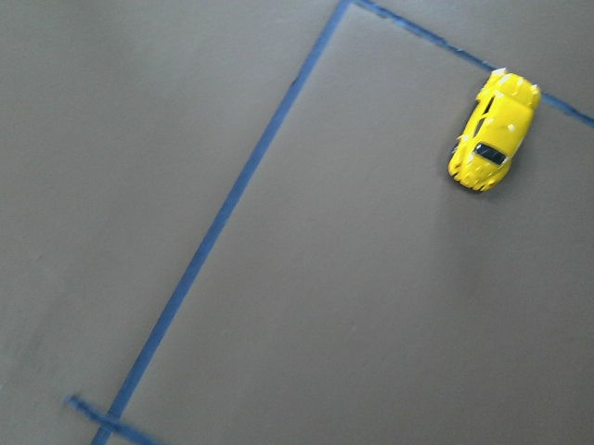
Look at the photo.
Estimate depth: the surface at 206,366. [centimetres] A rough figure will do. approximately 33 centimeters
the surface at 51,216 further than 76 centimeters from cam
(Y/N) N
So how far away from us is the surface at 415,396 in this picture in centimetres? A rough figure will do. approximately 34 centimeters
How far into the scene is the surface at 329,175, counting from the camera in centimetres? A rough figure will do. approximately 37 centimeters
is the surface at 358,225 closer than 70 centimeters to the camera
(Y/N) Y
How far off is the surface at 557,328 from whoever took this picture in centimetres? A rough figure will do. approximately 36 centimeters
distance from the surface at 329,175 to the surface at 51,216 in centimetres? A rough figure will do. approximately 23 centimeters
